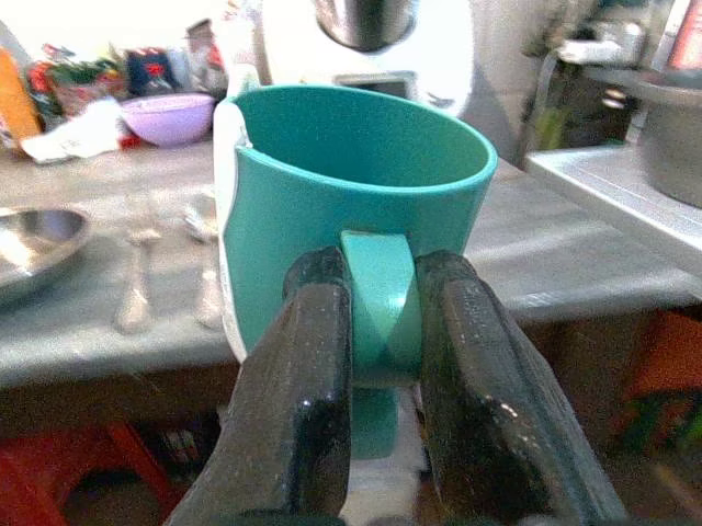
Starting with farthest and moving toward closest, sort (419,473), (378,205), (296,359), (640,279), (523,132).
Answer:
(523,132)
(419,473)
(640,279)
(378,205)
(296,359)

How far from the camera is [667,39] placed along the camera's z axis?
0.559m

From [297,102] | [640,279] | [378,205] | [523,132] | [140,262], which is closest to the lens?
[378,205]

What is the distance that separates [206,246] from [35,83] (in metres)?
0.535

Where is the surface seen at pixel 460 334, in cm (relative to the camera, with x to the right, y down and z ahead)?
(1.6, 1.1, 6.6)

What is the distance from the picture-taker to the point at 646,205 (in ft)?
1.389

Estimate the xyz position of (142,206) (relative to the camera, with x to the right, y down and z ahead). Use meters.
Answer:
(-0.217, -0.054, 0.461)

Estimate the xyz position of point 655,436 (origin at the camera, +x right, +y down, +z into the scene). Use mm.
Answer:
(599, 352, 883)

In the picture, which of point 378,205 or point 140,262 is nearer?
point 378,205

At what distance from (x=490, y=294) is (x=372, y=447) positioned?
0.172ft

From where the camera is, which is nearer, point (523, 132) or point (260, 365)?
point (260, 365)

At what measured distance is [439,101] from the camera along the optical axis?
61.8 cm

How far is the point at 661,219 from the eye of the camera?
15.52 inches

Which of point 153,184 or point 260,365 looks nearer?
point 260,365

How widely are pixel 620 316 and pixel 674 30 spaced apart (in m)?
0.459

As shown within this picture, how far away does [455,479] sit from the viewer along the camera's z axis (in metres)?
0.069

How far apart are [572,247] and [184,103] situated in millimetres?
655

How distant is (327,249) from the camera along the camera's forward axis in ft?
0.314

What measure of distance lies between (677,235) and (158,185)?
52.4 centimetres

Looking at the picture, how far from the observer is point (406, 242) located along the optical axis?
0.322 ft

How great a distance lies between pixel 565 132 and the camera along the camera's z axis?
806mm

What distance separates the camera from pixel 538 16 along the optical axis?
0.748 m

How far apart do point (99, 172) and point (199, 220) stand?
30.6cm
